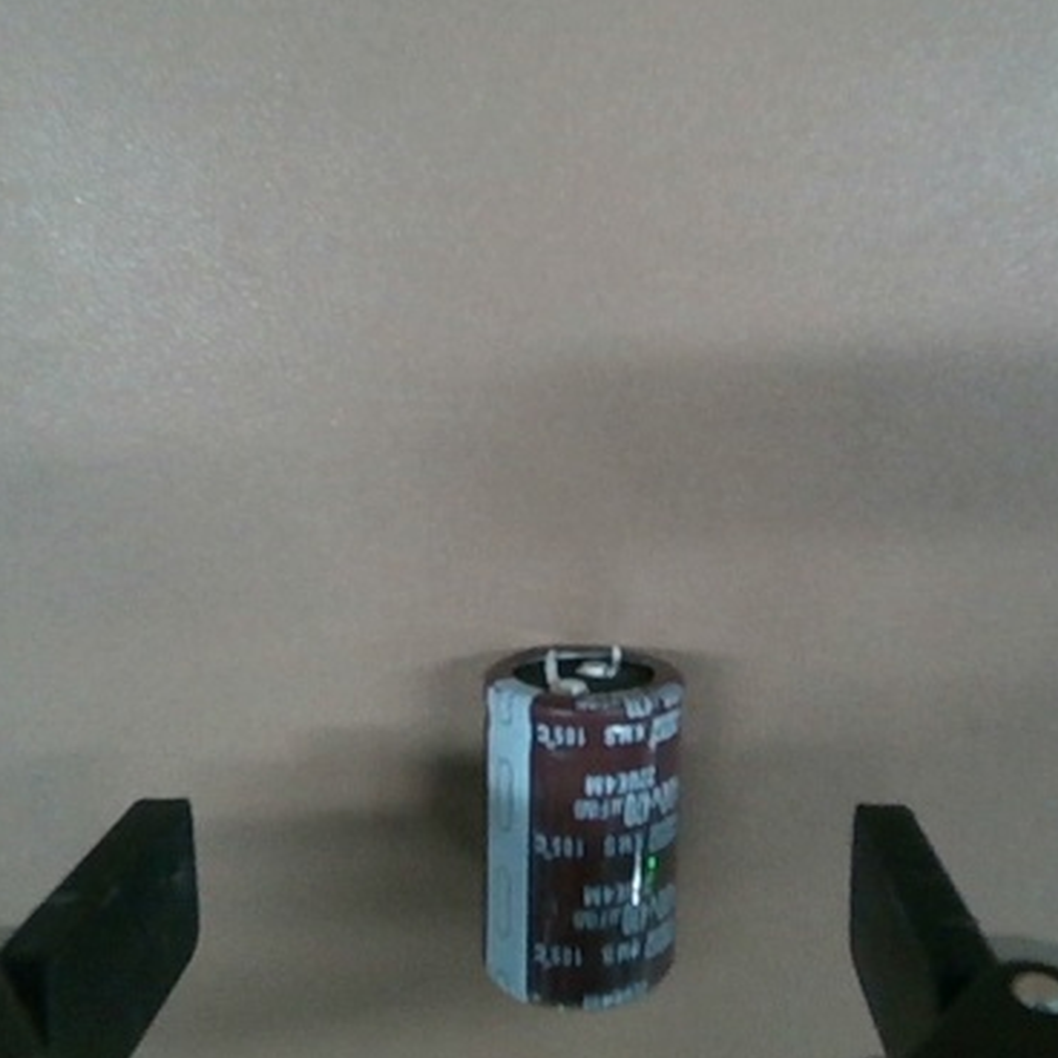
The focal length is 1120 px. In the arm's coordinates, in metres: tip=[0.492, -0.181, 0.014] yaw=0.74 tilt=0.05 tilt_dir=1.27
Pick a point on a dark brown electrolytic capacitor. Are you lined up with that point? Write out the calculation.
Dark brown electrolytic capacitor: pixel (587, 829)
Going straight down, the gripper lands at: (522, 864)
Error right in the image ≈ 0.009 m
Error up in the image ≈ 0.008 m
Image right, in the arm's axes = (cos(yaw), sin(yaw)) = (cos(0.74), sin(0.74)) = (0.738, 0.674)
Image up, in the arm's axes = (-sin(yaw), cos(yaw)) = (-0.674, 0.738)
Move = error right × image right + error up × image up = 0.009 × (0.738, 0.674) + 0.008 × (-0.674, 0.738) = (0.001, 0.012) m
New position = tip + move = (0.492, -0.181) + (0.001, 0.012) = (0.493, -0.169) m
Distance to move = √(0.001² + 0.012²) = 0.012 m
Lined up (within 0.02 m)? 0.012 < 0.02, so yes
